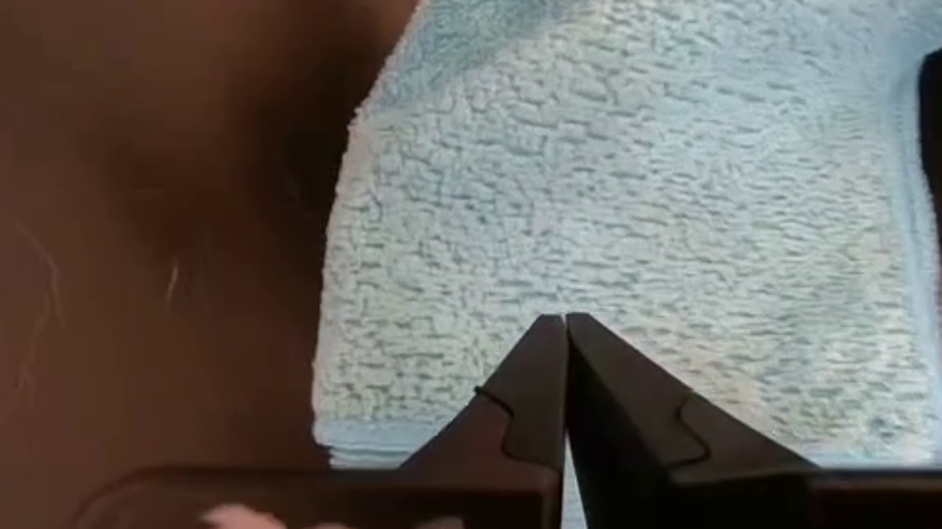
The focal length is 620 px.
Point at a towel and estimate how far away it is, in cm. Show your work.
Location: (632, 160)
Edges: (338, 184), (923, 182)
Size in the image = sqrt((923 - 338)^2 + (184 - 182)^2) = 585 px
Real size: about 14.2 cm
Distance = focal length * real size / size in the image = 620 * 14.2 / 585 = 15.0 cm
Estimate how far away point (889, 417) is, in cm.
13.1
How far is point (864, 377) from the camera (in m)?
0.133
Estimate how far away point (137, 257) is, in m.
0.151
